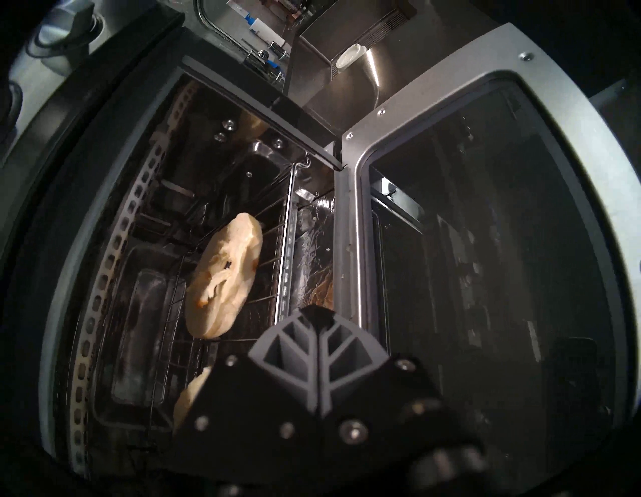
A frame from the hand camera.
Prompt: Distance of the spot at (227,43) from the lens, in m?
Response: Approx. 0.653 m

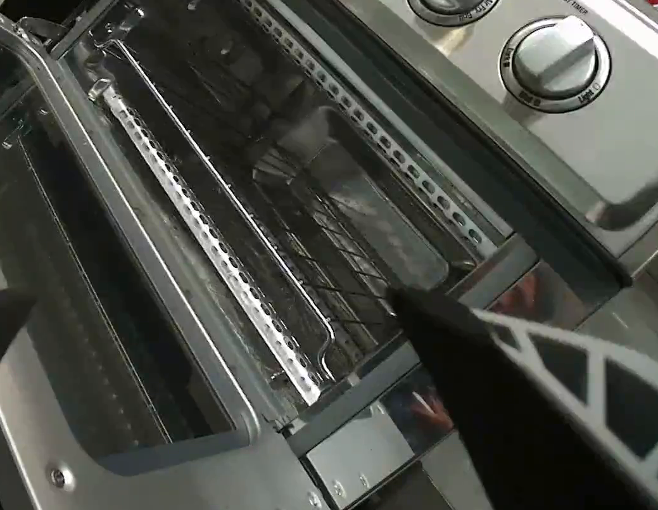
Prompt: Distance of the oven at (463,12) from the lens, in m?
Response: Approx. 0.321 m

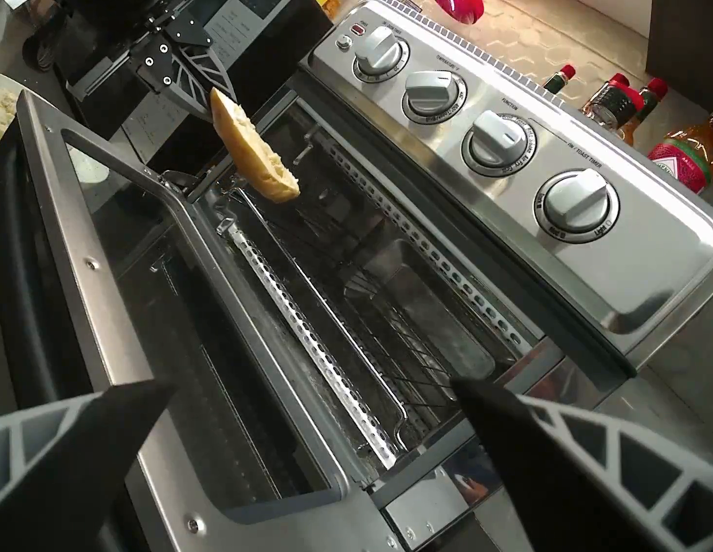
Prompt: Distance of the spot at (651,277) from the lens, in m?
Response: Approx. 0.275 m

